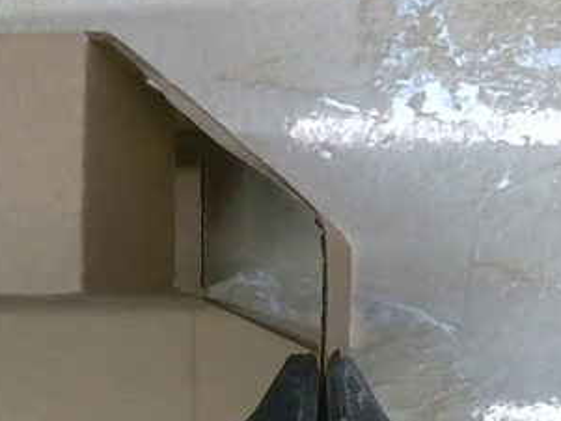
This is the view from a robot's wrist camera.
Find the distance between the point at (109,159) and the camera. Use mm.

Roughly 151 millimetres.

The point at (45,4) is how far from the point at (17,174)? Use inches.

Estimated: 4.5 inches.

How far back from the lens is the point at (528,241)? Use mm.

216 millimetres, roughly.

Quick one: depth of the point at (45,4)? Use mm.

Estimated at 237 millimetres.

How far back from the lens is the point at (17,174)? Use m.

About 0.140 metres from the camera.

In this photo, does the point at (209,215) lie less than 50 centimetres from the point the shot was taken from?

yes

